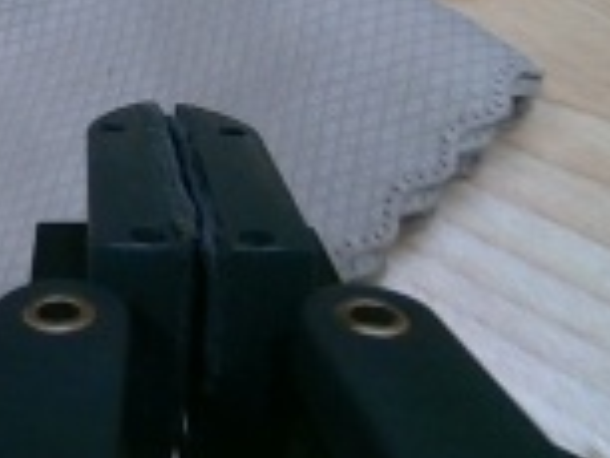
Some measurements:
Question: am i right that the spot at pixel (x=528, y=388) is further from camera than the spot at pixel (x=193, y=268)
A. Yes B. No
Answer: A

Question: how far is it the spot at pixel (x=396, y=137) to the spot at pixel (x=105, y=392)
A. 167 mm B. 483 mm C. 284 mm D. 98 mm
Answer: D

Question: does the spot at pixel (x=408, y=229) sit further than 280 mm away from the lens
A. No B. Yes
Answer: A

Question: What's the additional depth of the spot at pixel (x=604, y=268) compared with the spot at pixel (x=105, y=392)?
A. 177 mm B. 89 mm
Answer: B

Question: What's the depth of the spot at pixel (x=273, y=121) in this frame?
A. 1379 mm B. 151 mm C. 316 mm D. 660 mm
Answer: B

